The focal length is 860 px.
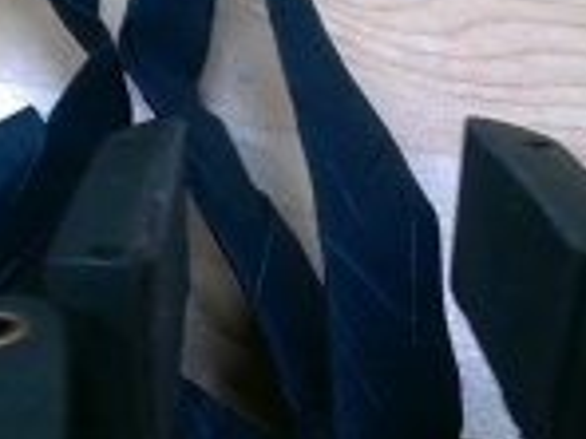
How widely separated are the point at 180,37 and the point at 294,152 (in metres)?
0.025

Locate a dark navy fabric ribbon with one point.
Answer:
(346, 203)

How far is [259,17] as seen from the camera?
145mm

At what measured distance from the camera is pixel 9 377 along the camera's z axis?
2.49 inches

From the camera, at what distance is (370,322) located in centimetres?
8.6

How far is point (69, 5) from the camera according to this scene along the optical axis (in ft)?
0.453

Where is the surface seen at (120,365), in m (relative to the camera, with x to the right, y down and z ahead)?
(-0.015, 0.012, 0.073)

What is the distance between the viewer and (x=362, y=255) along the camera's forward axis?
3.50 inches

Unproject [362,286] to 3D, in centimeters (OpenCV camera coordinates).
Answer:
(0.7, 0.7, 8.7)

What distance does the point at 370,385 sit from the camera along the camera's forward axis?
0.085m

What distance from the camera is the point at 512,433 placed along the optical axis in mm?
106

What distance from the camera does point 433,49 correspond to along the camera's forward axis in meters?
0.146
